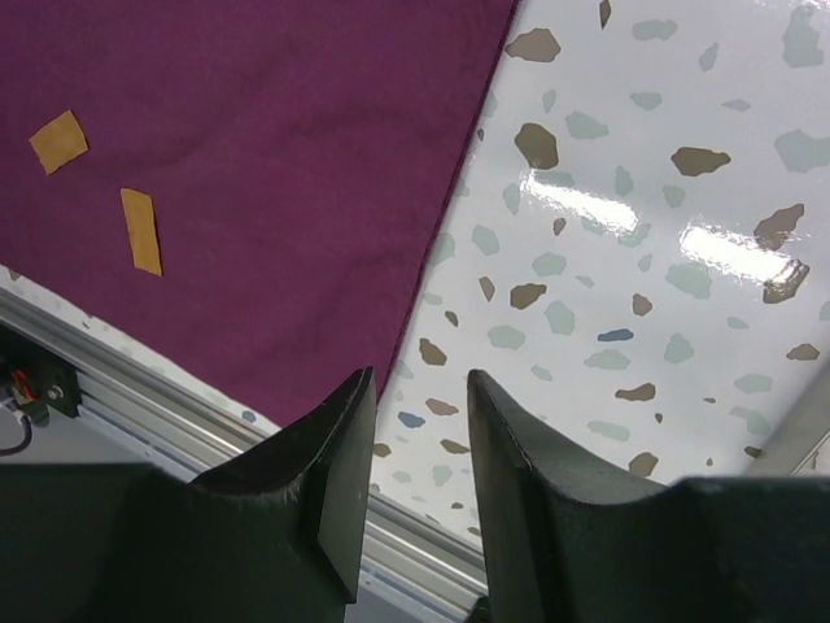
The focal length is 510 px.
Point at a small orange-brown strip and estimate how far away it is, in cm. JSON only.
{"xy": [139, 214], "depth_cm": 32.7}
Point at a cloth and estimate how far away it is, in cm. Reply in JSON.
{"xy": [292, 135], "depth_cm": 25.3}
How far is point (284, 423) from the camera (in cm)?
36.9
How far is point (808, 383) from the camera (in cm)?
21.6
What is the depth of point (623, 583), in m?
0.04
